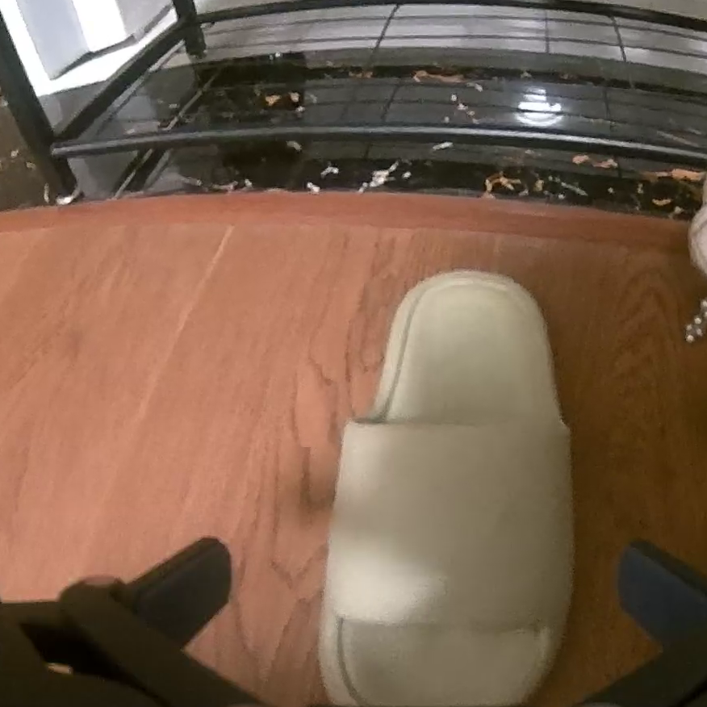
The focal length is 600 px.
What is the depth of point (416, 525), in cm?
22.7
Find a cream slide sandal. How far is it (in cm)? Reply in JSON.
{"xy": [449, 546], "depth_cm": 22.4}
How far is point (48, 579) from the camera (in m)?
0.276
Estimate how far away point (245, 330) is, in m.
0.360
